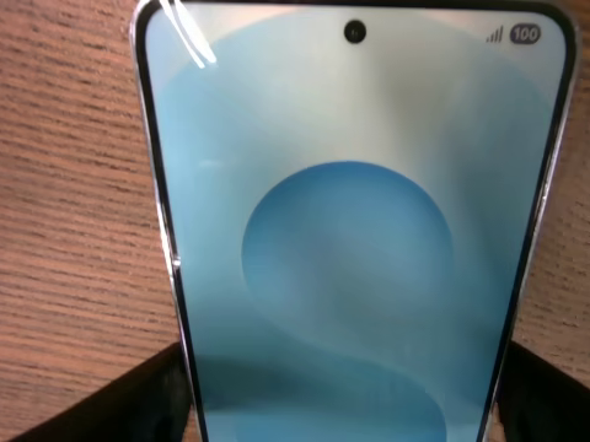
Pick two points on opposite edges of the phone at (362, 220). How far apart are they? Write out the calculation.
Physical span ≈ 7.0 cm
Edge pixels: (160, 220), (538, 220)
Span in the image = 538 - 160 = 378 px
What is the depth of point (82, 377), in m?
0.101
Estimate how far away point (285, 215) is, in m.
0.072
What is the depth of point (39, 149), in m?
0.078
